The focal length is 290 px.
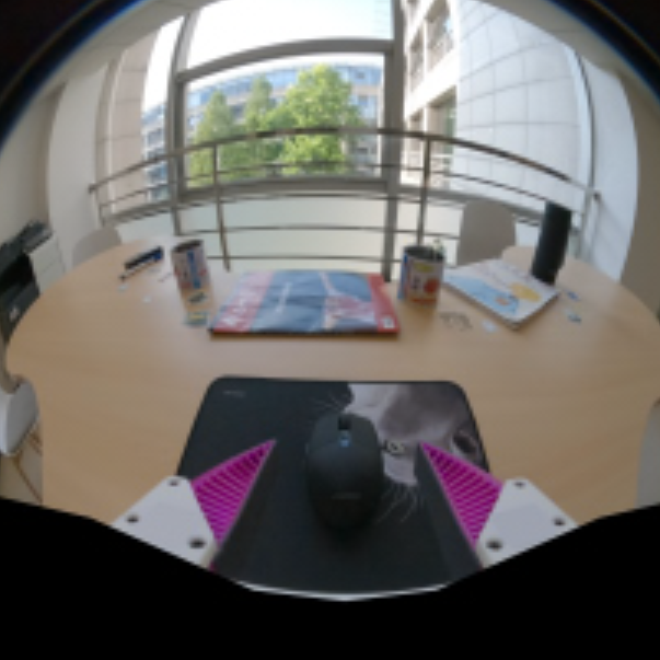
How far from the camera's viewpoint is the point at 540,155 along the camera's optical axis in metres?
1.691

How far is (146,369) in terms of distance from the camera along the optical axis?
0.345 meters

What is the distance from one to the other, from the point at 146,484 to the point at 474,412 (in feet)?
1.184

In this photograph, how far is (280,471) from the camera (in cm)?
23.5

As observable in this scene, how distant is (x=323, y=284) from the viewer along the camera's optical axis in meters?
0.518

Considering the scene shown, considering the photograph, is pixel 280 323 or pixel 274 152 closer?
pixel 280 323

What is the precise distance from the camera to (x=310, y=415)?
289 millimetres

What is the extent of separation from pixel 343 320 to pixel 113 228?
1.540 meters

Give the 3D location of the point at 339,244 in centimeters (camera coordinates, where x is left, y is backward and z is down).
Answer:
(-6.1, -184.4, -56.5)

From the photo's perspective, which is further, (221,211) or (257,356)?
(221,211)

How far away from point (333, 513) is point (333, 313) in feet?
0.997

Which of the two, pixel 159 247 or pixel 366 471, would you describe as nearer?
pixel 366 471

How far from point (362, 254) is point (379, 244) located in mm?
129

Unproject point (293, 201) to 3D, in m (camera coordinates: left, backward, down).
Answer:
(0.238, -1.710, -0.822)

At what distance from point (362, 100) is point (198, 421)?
5.984 feet

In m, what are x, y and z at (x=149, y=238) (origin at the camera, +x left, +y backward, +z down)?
(0.729, -0.940, -0.373)

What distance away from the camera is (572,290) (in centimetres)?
56.1

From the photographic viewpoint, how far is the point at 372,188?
1637 millimetres

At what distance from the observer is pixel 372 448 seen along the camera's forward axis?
217mm

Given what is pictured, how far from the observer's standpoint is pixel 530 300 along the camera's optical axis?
18.62 inches

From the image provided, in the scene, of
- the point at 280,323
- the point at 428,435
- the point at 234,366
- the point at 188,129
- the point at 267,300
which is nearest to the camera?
the point at 428,435

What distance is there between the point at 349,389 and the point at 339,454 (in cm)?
11.3

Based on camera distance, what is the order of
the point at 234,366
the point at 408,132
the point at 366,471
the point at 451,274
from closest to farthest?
1. the point at 366,471
2. the point at 234,366
3. the point at 451,274
4. the point at 408,132
